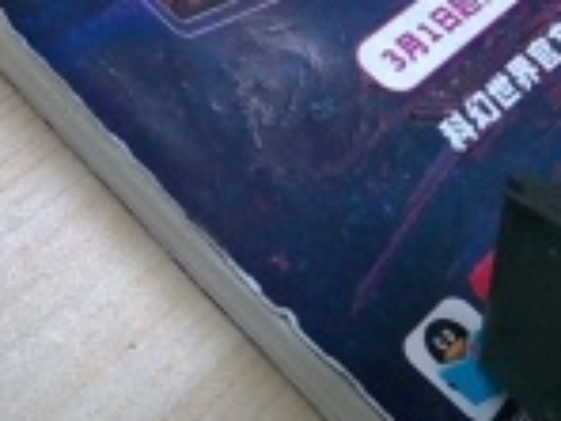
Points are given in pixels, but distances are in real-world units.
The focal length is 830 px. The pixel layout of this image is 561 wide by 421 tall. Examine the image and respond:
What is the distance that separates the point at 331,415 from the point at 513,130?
50 mm

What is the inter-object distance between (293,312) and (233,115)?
0.097ft

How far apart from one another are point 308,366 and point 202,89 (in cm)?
4.0

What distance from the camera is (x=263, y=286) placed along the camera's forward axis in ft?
0.34

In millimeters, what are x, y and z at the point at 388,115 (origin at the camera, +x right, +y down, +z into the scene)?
(15, -14, 123)

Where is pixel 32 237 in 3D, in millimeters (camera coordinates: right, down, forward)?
(-35, 4, 112)

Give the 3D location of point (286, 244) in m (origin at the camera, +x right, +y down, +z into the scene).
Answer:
(0.000, 0.004, 0.108)

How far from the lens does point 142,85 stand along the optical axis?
0.11 meters

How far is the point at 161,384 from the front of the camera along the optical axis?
0.11m

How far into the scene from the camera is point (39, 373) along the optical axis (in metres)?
0.10

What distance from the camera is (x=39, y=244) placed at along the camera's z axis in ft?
0.36

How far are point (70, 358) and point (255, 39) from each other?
5.4 centimetres

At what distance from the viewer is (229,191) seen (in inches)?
4.31

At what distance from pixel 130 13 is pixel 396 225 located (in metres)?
0.05

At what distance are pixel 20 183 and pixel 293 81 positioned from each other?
4.2 centimetres

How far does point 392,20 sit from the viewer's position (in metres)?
0.13

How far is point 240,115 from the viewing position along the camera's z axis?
11.6 centimetres

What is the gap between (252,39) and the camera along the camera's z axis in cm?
12.3
